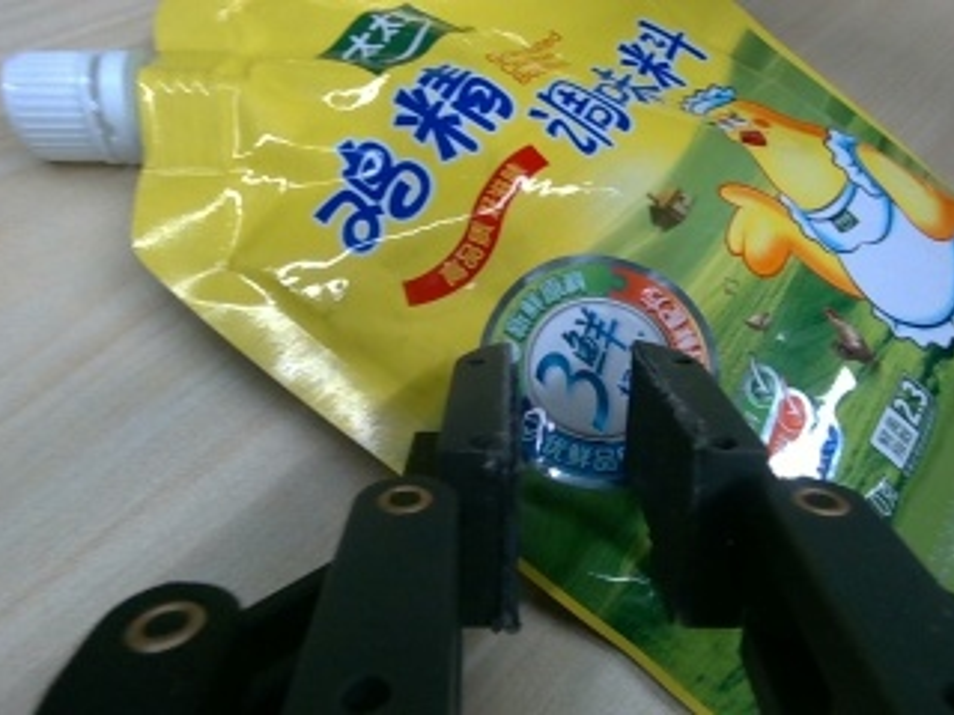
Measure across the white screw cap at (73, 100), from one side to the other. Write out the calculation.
Real span ≈ 2.0 cm
Edge pixels: (73, 52), (73, 159)
Apparent span = 159 - 52 = 107 px
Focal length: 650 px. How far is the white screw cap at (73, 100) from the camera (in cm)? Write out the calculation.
Distance = focal length × real span / apparent span = 650 × 2.0 / 107 = 12.1 cm
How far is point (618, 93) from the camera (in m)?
0.137
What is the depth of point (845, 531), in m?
0.062
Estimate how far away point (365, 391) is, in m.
0.095
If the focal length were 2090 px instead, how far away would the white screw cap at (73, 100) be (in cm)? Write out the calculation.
Distance = focal length × real span / apparent span = 2090 × 2.0 / 107 = 39.1 cm
